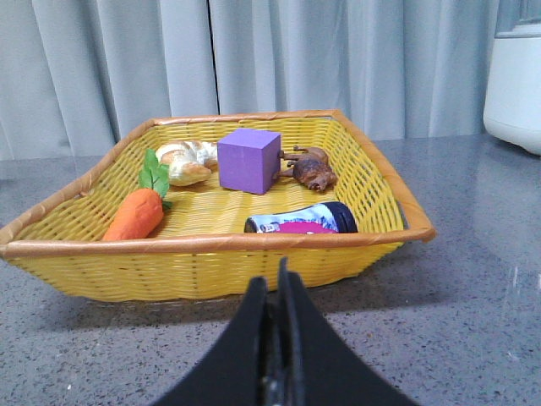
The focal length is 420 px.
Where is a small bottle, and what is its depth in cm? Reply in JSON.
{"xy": [325, 217], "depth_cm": 30.9}
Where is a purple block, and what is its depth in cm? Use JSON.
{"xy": [248, 152], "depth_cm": 47.5}
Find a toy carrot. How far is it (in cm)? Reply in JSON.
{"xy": [139, 213], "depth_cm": 38.4}
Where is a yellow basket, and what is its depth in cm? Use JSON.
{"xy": [199, 255], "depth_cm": 26.2}
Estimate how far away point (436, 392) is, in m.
0.22
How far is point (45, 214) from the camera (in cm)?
32.9
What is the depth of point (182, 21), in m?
0.70
